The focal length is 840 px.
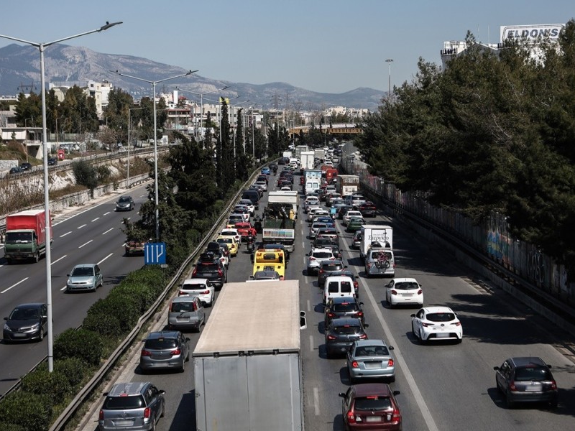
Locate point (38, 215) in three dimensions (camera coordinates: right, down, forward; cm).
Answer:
(-1591, -2, 5388)

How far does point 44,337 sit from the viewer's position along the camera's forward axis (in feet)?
108

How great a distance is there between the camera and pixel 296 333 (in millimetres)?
18453

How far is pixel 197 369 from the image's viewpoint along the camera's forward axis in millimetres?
17234

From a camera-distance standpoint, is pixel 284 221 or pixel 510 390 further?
pixel 284 221

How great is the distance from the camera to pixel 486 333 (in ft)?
102

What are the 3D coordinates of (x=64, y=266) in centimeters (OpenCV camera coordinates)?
(-1385, 315, 5234)

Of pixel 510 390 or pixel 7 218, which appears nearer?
pixel 510 390

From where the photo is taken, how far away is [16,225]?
53.6m

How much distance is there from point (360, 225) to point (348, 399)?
47.5 meters

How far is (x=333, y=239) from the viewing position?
175 feet

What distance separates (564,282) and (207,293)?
1532 cm

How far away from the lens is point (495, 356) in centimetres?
2767

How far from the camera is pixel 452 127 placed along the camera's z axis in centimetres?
5609

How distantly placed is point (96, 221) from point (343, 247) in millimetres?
28025

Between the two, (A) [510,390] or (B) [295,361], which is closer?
(B) [295,361]

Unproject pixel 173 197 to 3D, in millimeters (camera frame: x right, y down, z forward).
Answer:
(-6449, -1037, 47750)

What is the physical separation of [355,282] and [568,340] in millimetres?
11071

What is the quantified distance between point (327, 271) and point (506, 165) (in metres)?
10.2

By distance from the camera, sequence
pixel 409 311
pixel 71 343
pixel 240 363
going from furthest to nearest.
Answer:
pixel 409 311 → pixel 71 343 → pixel 240 363

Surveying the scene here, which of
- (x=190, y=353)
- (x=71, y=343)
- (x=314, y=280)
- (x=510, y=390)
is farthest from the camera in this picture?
(x=314, y=280)

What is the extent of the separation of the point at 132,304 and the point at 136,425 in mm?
12137

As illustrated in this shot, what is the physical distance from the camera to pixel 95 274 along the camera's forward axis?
43563 mm
